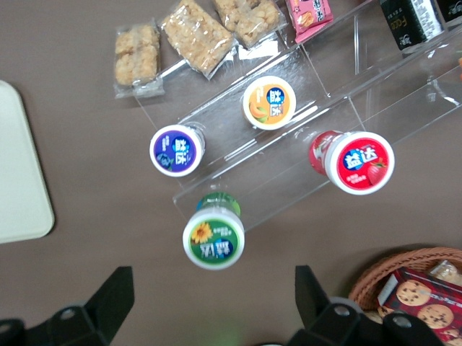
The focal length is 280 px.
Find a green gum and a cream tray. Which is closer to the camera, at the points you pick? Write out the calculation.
Green gum: at (214, 238), depth ≈ 24.3 cm
Cream tray: at (20, 180), depth ≈ 46.9 cm
Compare the depths: 24.3 < 46.9
Closer: green gum
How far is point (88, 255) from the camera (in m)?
0.496
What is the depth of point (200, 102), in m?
0.447
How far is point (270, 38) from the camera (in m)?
0.426
